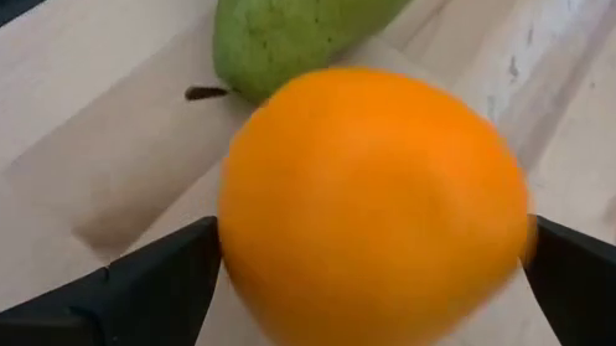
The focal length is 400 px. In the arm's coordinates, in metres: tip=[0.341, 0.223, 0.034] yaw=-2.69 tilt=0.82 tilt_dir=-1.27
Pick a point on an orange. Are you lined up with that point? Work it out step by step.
Orange: pixel (372, 218)
Going straight down, the gripper lands at: (370, 233)
Error right in the picture: about -0.008 m
Error up in the picture: about -0.006 m (measured in the arm's xy plane; from this camera angle, the point appears above the landing spot)
Picture right, in the arm's axes = (cos(yaw), sin(yaw)) = (cos(-2.69), sin(-2.69)) = (-0.900, -0.436)
Picture up, in the arm's axes = (-sin(yaw), cos(yaw)) = (0.436, -0.900)
Move = error right * picture right + error up * picture up = -0.008 * (-0.900, -0.436) + (-0.006) * (0.436, -0.900) = (0.005, 0.009) m
Target = tip + move = (0.341, 0.223) + (0.005, 0.009) = (0.346, 0.232) m
Length of the move = sqrt(0.005^2 + 0.009^2) = 0.010 m
Lined up (within 0.02 m)? 0.010 < 0.02, so yes
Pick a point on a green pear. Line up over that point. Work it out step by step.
Green pear: pixel (316, 1)
Going straight down, the gripper lands at: (370, 233)
Error right in the picture: about -0.018 m
Error up in the picture: about 0.064 m
Picture right, in the arm's axes = (cos(yaw), sin(yaw)) = (cos(-2.69), sin(-2.69)) = (-0.900, -0.436)
Picture up, in the arm's axes = (-sin(yaw), cos(yaw)) = (0.436, -0.900)
Move = error right * picture right + error up * picture up = -0.018 * (-0.900, -0.436) + 0.064 * (0.436, -0.900) = (0.044, -0.050) m
Target = tip + move = (0.341, 0.223) + (0.044, -0.050) = (0.385, 0.173) m
Length of the move = sqrt(0.044^2 + (-0.050)^2) = 0.067 m
Lined up to begin with (within 0.02 m)? 0.067 >= 0.02, so no
